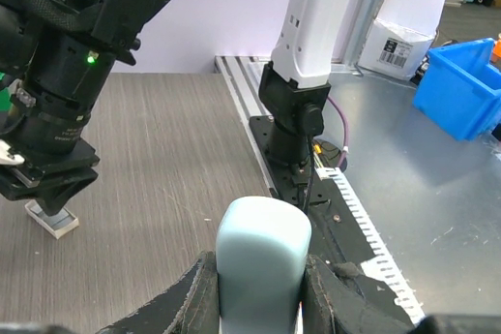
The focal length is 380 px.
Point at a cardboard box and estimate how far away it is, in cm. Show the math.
Pixel: (402, 30)
Opposite edges: (374, 20), (433, 41)
Span in pixels = sqrt((433 - 374)^2 + (41 - 20)^2) = 63 px
True span: about 12.4 cm
Depth = focal length * true span / span in pixels = 380 * 12.4 / 63 = 74.8 cm
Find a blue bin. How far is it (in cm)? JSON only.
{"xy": [465, 95], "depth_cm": 66.9}
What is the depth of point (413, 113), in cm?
75.4
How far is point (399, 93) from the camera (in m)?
0.80
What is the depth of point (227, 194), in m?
0.52
